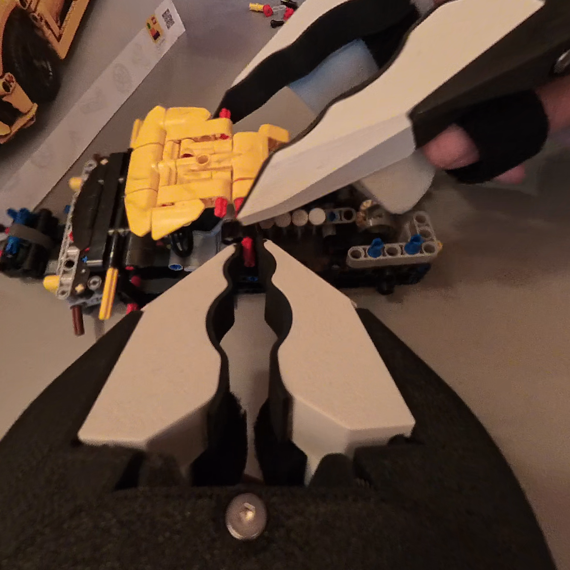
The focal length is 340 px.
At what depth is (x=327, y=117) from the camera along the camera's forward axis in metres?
0.11

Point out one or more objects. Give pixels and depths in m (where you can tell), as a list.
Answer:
- yellow panel block (186, 172): 0.141 m
- red pin (247, 251)
- black brick-built car chassis (391, 253): 0.166 m

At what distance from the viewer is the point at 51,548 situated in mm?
44

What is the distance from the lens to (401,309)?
0.595ft

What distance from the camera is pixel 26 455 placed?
2.26 inches

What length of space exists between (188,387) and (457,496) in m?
0.05

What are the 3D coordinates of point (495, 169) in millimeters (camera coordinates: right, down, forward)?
(73, -41, 129)

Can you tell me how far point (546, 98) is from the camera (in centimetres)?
11.7

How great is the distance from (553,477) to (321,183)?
0.15 metres

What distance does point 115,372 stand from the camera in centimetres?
7.4

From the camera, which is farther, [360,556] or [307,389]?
[307,389]

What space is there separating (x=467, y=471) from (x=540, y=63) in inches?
3.82

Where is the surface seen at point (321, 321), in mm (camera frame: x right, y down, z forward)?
(9, 9, 93)

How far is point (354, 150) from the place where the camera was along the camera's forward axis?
10.9cm

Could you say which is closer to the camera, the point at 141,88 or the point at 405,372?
the point at 405,372

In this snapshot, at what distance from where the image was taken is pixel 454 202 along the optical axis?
0.692 feet

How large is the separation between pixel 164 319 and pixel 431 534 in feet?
0.23

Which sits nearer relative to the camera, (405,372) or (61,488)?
(61,488)
